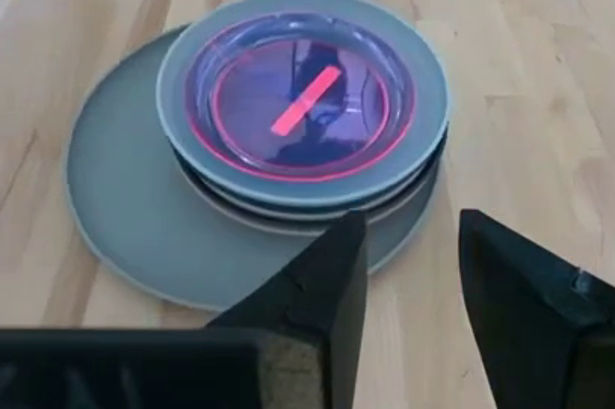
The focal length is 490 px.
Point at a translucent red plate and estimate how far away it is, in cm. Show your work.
Location: (301, 97)
Opposite edges: (186, 97), (414, 97)
Span in the image = 414 - 186 = 228 px
Actual span ≈ 14.8 cm
Distance from the camera = focal length × actual span / span in the image = 490 × 14.8 / 228 = 31.8 cm
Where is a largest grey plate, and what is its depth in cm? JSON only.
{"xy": [120, 210], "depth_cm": 30.8}
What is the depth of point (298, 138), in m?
0.313
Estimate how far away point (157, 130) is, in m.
0.349
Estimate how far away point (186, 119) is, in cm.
29.3
